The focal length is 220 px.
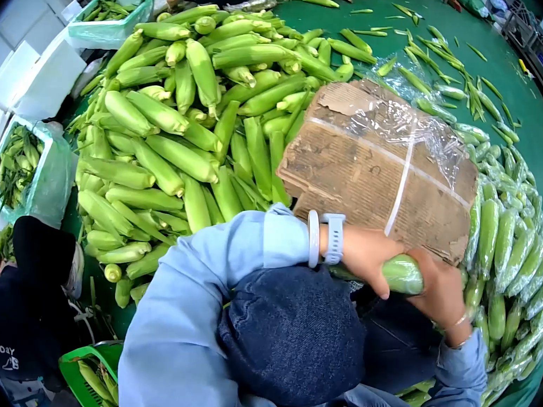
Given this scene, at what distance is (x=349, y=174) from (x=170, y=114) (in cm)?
43.2

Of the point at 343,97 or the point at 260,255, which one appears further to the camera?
the point at 343,97

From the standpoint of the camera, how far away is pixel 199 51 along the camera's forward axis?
0.432m

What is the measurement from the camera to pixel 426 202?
0.361 m

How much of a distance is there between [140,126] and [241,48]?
0.318 m

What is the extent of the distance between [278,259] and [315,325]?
113 mm

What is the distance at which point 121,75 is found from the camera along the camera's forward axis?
0.443 meters

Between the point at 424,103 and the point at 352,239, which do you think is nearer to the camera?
the point at 352,239

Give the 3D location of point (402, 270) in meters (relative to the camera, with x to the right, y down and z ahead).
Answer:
(0.177, 0.091, 0.243)

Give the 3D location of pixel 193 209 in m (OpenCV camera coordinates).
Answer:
(-0.188, 0.016, 0.501)

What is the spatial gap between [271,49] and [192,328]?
1.993 feet

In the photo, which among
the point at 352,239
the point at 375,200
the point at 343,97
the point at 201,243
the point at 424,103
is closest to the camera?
the point at 352,239

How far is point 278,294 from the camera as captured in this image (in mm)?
159

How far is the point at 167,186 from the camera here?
47.2 cm

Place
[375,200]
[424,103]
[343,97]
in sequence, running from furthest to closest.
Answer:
1. [424,103]
2. [343,97]
3. [375,200]

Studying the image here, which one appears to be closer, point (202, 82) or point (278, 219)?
point (278, 219)

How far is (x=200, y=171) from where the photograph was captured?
0.513 meters

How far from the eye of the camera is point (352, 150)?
394 mm

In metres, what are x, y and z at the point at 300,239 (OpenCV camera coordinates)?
(0.032, 0.040, 0.234)

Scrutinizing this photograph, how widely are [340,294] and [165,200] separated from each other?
458 mm

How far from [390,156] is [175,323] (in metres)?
0.448

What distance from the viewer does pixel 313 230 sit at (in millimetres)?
230

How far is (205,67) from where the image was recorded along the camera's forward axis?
1.442 ft
